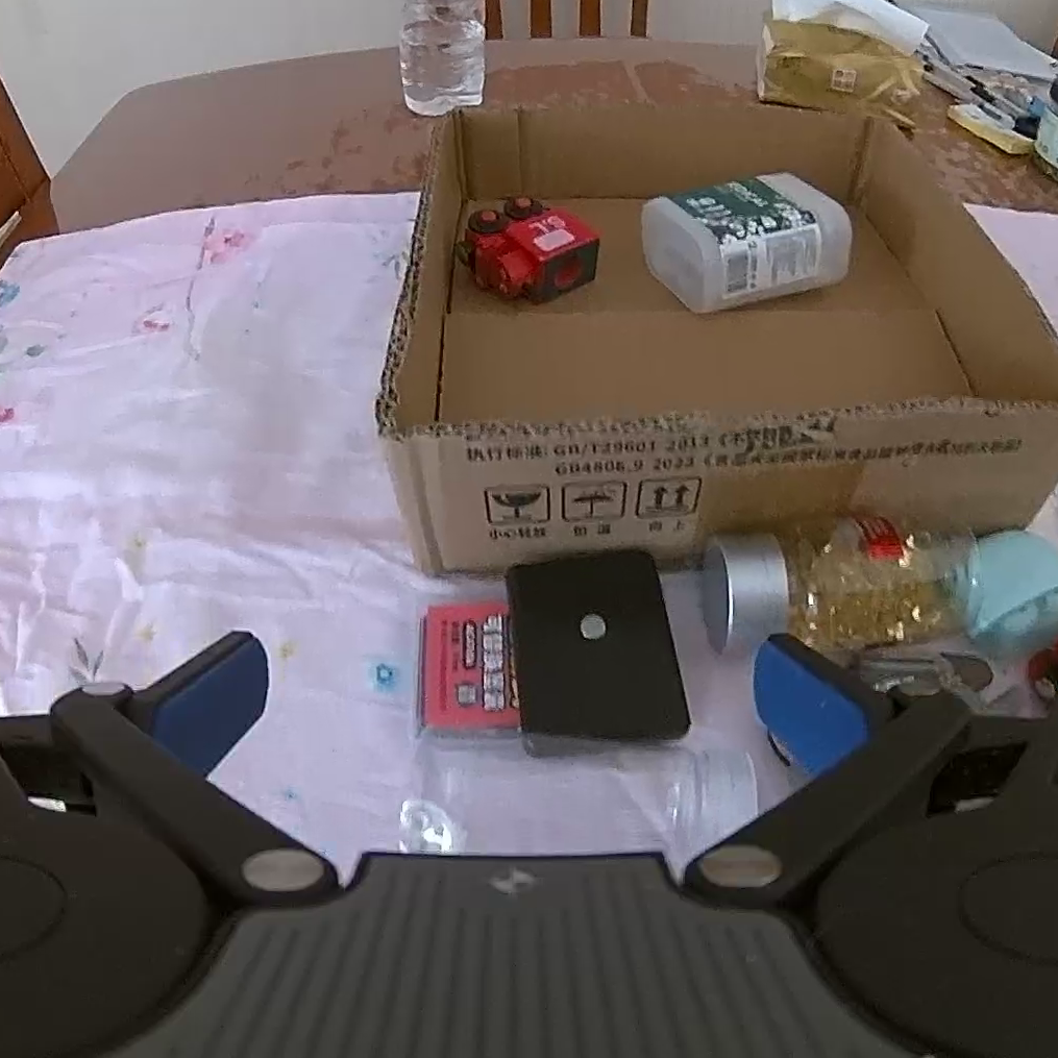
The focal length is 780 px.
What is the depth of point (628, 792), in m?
0.225
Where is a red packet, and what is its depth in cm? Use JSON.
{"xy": [470, 695], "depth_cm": 23.9}
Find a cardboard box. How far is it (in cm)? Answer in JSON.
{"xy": [662, 437], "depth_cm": 22.3}
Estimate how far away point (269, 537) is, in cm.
29.1
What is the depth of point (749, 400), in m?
0.307
